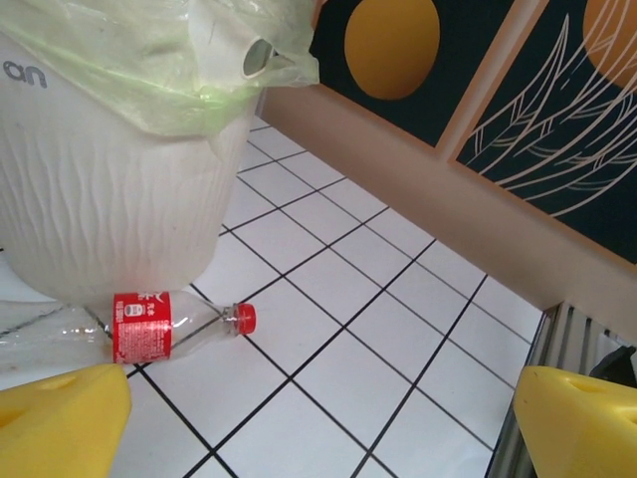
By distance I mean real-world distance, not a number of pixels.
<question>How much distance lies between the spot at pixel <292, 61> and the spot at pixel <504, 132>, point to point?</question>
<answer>The segment joining the spot at pixel <292, 61> and the spot at pixel <504, 132> has a length of 18 in.</answer>
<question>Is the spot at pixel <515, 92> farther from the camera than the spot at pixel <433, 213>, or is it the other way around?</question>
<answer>Of the pair the spot at pixel <515, 92> and the spot at pixel <433, 213>, the one farther out is the spot at pixel <433, 213>.</answer>
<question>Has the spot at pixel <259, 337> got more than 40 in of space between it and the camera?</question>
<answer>nope</answer>
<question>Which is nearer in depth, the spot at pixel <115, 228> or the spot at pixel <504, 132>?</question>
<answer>In the comparison between the spot at pixel <115, 228> and the spot at pixel <504, 132>, the closer to the camera is the spot at pixel <115, 228>.</answer>
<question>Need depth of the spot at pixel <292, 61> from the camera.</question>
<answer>From where the picture was taken, the spot at pixel <292, 61> is about 11 in away.</answer>
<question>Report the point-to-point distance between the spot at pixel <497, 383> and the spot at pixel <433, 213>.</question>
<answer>The direct distance between the spot at pixel <497, 383> and the spot at pixel <433, 213> works out to 14 in.</answer>
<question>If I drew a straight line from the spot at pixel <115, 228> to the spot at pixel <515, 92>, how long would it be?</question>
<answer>The actual distance between the spot at pixel <115, 228> and the spot at pixel <515, 92> is close to 23 in.</answer>
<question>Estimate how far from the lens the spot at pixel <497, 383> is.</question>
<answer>The spot at pixel <497, 383> is at a depth of 19 in.</answer>
